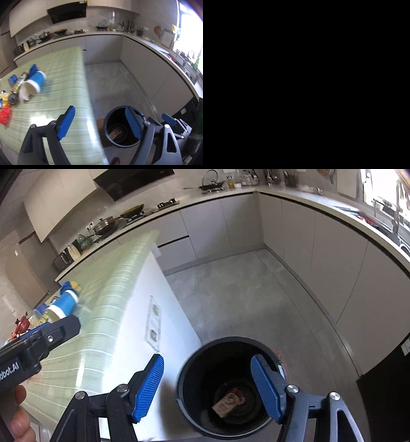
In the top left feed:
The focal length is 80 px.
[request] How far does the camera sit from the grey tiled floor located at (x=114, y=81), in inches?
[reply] 56.7 inches.
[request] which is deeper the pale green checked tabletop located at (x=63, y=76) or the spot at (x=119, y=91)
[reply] The spot at (x=119, y=91).
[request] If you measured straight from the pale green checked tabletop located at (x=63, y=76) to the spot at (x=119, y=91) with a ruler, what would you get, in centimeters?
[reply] 110.8 centimeters.
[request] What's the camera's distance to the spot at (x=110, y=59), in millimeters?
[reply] 1819 millimeters.
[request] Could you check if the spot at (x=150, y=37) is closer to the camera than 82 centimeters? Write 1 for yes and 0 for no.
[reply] 0
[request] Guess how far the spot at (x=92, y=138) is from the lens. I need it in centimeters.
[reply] 13.6 centimeters.
